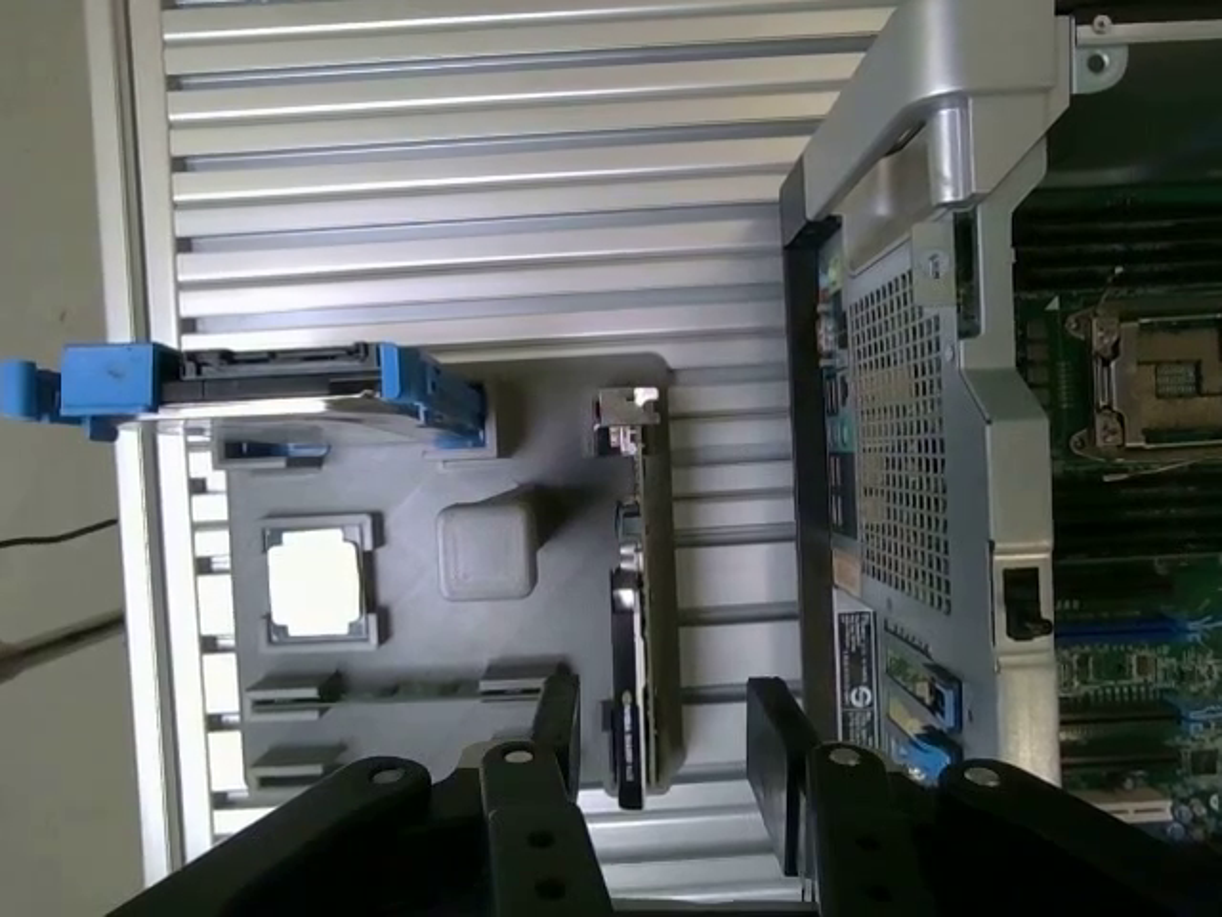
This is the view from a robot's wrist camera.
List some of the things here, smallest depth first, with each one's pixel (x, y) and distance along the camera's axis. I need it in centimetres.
- green motherboard: [1119, 312], 34.6 cm
- gray plastic tray: [415, 696], 35.7 cm

